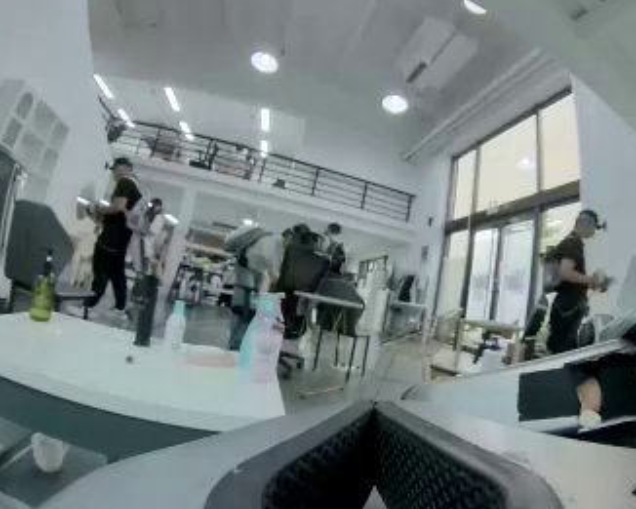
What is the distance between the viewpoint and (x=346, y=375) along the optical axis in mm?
2461

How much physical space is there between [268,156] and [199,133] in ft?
6.988

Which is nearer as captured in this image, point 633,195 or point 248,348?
point 248,348

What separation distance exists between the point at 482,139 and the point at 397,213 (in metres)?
2.638

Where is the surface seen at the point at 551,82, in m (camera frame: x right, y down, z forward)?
(3.593, -2.800, 3.405)

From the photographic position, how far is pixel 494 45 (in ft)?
12.841

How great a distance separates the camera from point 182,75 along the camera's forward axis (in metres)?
6.287

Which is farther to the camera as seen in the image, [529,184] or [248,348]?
[529,184]

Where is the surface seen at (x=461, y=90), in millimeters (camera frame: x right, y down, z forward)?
(2876, -3460, 5206)

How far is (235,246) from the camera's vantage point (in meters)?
2.589

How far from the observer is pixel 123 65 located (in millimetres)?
6077

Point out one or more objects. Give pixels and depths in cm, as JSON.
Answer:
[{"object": "spray bottle", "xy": [264, 334], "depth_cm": 64.5}]

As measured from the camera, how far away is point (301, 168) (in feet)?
22.737

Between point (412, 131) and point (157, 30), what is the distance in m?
6.330

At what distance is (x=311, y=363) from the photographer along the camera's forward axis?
2668mm

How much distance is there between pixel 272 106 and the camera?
6847 millimetres

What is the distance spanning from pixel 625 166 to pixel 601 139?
538 mm

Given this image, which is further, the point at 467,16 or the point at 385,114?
the point at 385,114
